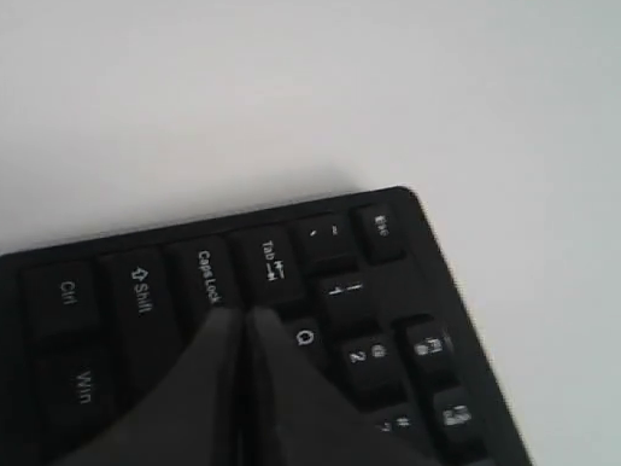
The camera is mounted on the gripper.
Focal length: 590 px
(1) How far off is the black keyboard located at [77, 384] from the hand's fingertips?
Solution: around 4.7 centimeters
